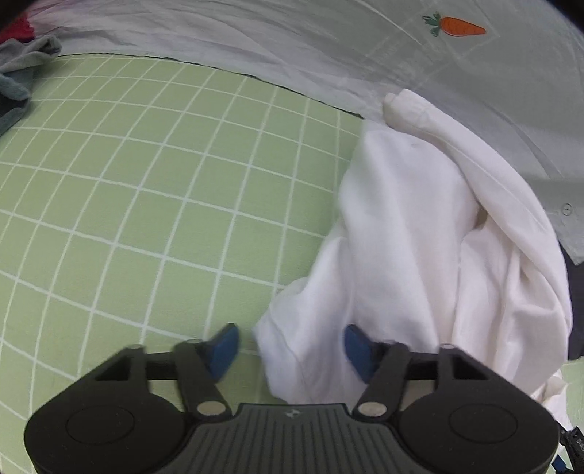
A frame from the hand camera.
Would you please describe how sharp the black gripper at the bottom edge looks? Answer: The black gripper looks blurry and out of focus.
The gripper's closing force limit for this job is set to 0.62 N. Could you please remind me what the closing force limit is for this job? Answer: It is 0.62 N.
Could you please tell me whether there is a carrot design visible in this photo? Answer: Yes, a carrot design is visible near the top right.
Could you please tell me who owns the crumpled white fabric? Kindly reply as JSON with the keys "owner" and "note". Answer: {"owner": null, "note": "The photo does not show who owns the fabric, so I can't tell."}
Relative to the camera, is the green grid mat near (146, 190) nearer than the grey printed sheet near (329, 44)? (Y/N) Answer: Y
